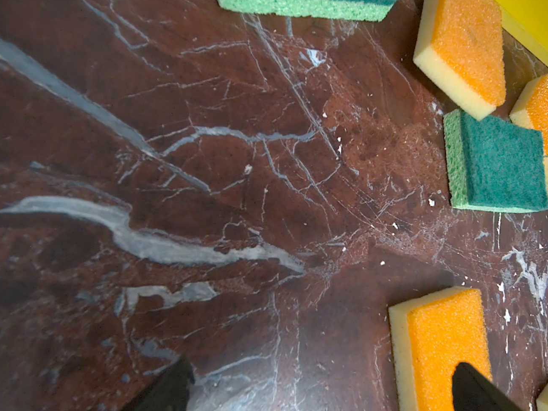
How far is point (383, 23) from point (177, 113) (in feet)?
0.53

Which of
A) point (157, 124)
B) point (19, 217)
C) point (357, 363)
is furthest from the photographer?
point (357, 363)

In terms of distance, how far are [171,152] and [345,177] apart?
9.4cm

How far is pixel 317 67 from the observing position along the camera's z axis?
0.567ft

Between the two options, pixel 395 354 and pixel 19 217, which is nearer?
pixel 19 217

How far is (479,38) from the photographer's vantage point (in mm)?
193

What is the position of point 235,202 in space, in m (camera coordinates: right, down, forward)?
(-0.017, -0.001, 0.143)

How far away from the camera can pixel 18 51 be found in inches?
4.78

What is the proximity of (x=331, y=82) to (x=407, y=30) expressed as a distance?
0.09 m

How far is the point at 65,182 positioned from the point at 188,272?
0.178 ft

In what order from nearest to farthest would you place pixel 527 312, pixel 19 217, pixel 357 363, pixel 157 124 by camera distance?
pixel 19 217 < pixel 157 124 < pixel 357 363 < pixel 527 312

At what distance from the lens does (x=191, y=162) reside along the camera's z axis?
5.43 inches

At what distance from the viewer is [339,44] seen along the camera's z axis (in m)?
0.18

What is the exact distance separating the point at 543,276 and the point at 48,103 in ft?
1.28

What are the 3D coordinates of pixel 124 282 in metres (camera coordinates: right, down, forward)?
(-0.057, 0.028, 0.122)

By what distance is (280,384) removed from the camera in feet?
0.45

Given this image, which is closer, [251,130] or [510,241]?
[251,130]

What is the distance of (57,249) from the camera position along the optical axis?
117 millimetres

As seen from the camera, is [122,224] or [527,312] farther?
[527,312]

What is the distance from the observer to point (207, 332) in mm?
130

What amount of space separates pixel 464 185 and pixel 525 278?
0.13 m

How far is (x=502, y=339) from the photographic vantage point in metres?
0.21

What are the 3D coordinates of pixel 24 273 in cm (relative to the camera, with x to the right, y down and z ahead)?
(-8.4, 2.2, 11.2)
